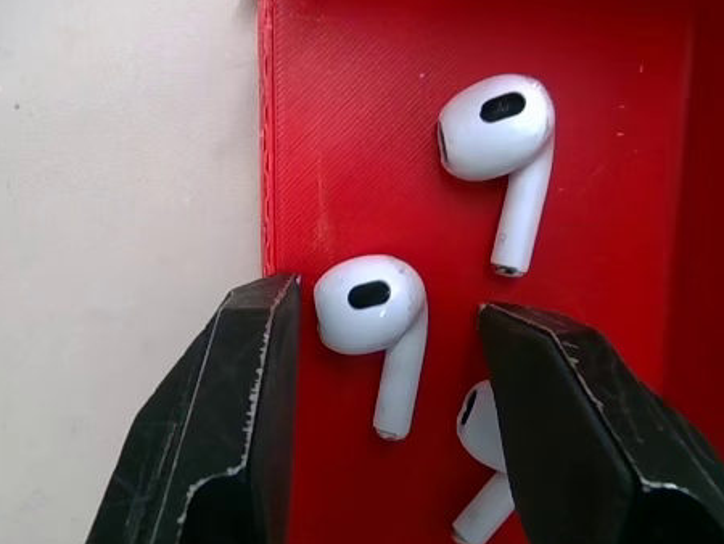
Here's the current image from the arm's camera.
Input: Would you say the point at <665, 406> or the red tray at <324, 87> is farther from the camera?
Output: the red tray at <324, 87>
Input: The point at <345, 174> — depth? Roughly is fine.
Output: 10 cm
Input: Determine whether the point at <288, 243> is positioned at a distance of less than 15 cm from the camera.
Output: yes
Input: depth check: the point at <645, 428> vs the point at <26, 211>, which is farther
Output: the point at <26, 211>
